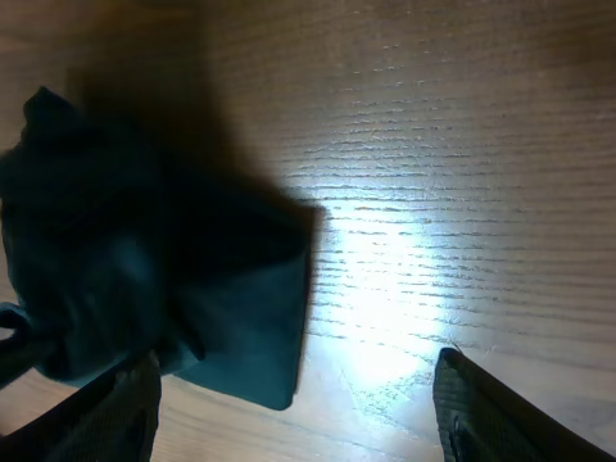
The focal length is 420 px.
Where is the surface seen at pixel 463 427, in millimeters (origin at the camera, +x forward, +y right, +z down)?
(79, 29, 37)

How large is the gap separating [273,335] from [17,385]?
31.7cm

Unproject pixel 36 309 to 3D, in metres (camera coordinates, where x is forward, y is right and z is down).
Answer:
(0.186, -0.124, 0.036)

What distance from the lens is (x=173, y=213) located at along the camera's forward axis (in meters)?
0.205

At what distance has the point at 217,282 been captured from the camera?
0.205 metres

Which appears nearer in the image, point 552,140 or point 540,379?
point 552,140

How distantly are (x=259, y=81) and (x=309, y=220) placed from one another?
6.8 cm

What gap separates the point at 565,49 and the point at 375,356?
0.160 meters

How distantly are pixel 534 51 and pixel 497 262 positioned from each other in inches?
3.26

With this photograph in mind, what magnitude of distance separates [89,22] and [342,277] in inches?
6.99

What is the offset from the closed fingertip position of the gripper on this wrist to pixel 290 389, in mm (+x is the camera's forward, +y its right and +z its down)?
(147, -7, 58)

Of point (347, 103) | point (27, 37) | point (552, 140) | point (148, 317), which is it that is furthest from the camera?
point (27, 37)

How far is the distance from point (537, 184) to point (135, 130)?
17.9 centimetres

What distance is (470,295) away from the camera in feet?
0.622

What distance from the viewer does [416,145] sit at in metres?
0.171

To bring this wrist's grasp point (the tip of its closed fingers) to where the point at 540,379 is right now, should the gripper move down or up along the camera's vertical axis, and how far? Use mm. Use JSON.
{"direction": "down", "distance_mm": 34}

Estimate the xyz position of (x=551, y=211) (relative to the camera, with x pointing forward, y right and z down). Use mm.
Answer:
(164, 95, -8)

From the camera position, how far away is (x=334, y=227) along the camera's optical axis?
0.655 ft

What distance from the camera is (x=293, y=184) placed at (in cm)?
19.8

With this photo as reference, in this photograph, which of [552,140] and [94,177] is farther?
[94,177]

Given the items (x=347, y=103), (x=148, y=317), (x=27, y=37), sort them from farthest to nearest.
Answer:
(x=27, y=37) > (x=148, y=317) > (x=347, y=103)

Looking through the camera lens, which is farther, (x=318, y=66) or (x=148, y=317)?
(x=148, y=317)

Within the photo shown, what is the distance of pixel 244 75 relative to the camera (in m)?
0.184

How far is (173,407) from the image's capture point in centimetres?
30.7

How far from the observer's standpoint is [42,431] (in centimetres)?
5.9

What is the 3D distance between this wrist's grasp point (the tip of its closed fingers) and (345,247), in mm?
112

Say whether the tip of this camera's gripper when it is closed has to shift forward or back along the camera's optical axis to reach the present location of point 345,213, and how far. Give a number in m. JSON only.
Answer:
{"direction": "forward", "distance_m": 0.099}
